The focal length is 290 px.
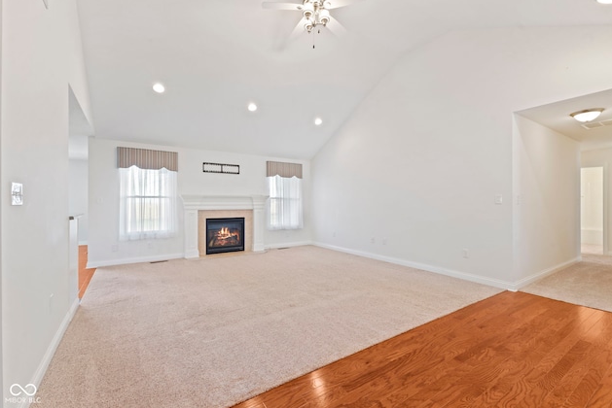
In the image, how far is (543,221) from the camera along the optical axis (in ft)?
14.5

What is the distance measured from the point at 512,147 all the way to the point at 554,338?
7.87 ft

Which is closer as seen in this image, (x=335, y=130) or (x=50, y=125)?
(x=50, y=125)

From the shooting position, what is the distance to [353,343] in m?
2.40

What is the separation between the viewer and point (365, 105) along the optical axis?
6037 mm

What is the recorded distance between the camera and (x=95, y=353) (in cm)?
226

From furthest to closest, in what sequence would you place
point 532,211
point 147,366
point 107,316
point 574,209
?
point 574,209, point 532,211, point 107,316, point 147,366

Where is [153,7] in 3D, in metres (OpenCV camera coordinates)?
(-1.85, -2.38, 3.47)

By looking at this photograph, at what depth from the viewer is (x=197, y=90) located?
487 cm

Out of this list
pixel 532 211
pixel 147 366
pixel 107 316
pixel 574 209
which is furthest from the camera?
pixel 574 209

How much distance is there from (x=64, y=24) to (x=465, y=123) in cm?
496

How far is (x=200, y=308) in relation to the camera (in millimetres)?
3198

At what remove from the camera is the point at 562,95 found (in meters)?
3.32

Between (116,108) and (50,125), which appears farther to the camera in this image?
(116,108)

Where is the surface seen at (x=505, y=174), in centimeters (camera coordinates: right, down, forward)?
(270, -40, 385)

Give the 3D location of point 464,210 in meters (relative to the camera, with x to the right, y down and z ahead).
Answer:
(2.41, 0.10, 4.33)

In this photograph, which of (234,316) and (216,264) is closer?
(234,316)

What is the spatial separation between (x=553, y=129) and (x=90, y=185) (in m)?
8.03

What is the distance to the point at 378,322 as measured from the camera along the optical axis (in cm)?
282

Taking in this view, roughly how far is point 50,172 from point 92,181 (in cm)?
358

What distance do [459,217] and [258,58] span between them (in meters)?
4.02

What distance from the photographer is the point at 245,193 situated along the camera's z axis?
22.6ft

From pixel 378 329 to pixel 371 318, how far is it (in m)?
0.27
